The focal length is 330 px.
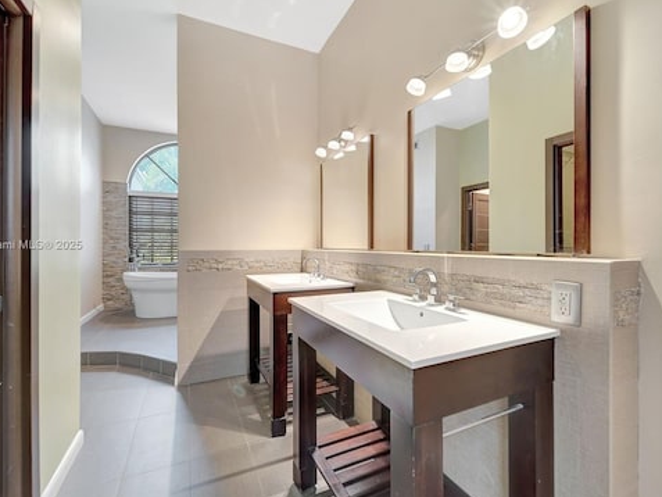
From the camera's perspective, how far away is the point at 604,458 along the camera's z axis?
2.71 ft

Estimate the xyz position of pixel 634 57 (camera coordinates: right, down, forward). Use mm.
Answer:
(829, -519, 841)

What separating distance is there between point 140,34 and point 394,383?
3.30 meters

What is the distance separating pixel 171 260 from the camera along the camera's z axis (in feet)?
17.6

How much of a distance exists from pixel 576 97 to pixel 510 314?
712mm

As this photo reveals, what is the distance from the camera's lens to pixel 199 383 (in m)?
2.58

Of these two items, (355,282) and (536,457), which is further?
(355,282)

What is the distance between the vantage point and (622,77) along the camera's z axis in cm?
87

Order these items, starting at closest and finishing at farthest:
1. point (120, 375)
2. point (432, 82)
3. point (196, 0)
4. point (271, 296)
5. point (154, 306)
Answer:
point (432, 82), point (271, 296), point (196, 0), point (120, 375), point (154, 306)

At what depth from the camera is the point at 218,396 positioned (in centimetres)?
238

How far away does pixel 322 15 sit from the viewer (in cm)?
244

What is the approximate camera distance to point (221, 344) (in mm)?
2660

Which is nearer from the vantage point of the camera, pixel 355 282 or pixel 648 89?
pixel 648 89

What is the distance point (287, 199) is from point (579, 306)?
7.57 feet

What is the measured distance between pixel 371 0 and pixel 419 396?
2.34 metres

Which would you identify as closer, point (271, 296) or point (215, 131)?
point (271, 296)

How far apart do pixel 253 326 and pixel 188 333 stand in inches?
20.2

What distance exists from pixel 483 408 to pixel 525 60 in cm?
126

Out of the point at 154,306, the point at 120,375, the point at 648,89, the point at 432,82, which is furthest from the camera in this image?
the point at 154,306

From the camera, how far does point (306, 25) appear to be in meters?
2.57

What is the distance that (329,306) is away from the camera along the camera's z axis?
137cm

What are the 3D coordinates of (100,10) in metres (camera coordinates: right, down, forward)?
(-1.66, -1.73, 2.46)

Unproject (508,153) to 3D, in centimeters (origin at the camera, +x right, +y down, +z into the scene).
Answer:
(66, -35, 118)
